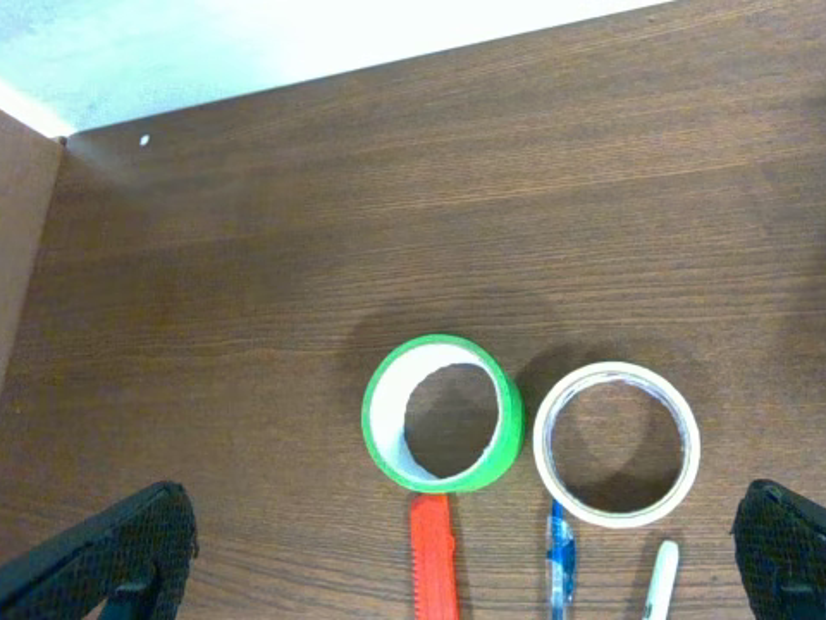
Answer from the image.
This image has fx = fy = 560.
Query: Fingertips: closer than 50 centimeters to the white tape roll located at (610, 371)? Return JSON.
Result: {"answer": true}
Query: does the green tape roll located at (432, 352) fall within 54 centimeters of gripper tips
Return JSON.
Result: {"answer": true}
